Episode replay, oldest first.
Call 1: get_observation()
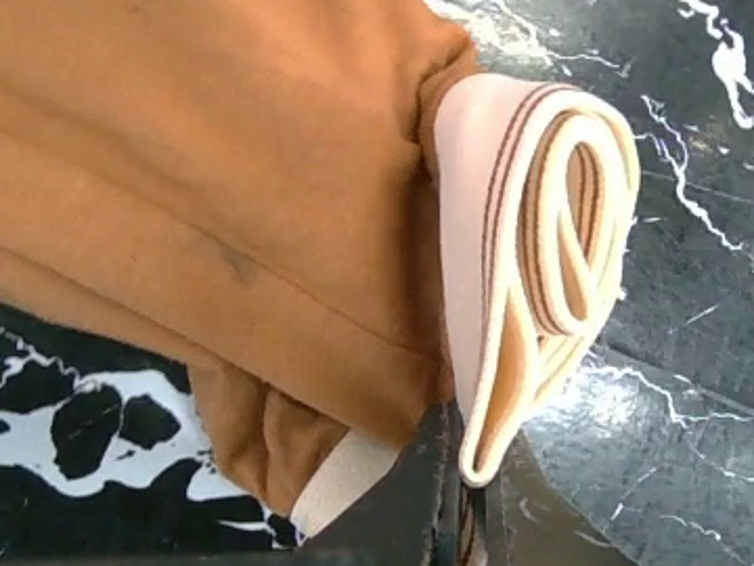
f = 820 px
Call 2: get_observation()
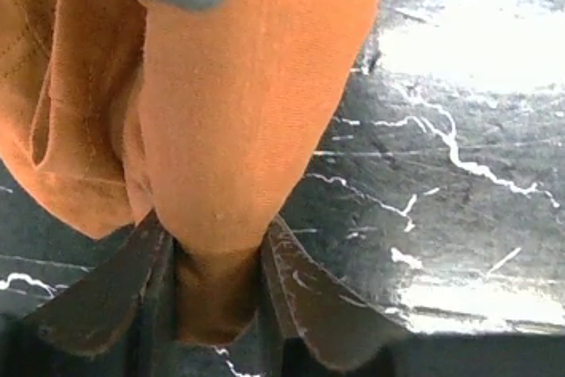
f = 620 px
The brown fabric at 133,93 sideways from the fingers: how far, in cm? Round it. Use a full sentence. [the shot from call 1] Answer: The left-right offset of the brown fabric at 133,93 with respect to the end effector is 5cm left.
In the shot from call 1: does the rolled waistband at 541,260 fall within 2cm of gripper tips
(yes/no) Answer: No
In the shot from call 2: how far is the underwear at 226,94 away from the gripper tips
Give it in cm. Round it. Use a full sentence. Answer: The underwear at 226,94 is located 5cm from the end effector's fingertips.
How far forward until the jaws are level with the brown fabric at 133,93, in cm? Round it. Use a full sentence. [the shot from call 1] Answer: The gripper's remaining advance to be level with the brown fabric at 133,93 is 2cm.
